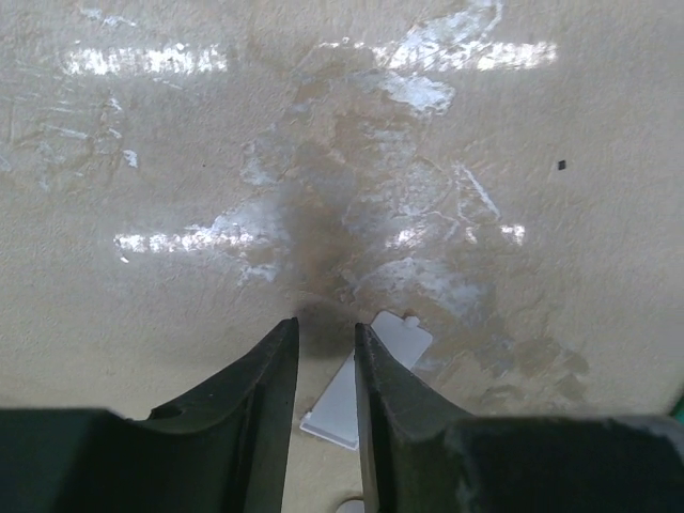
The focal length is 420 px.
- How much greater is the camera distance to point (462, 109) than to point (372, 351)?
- 20 mm
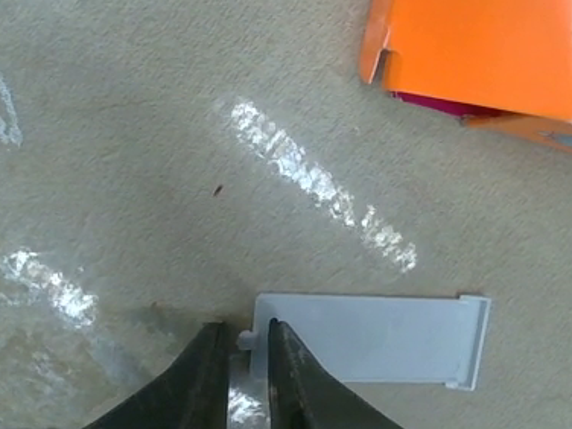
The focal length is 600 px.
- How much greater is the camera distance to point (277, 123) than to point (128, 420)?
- 62 mm
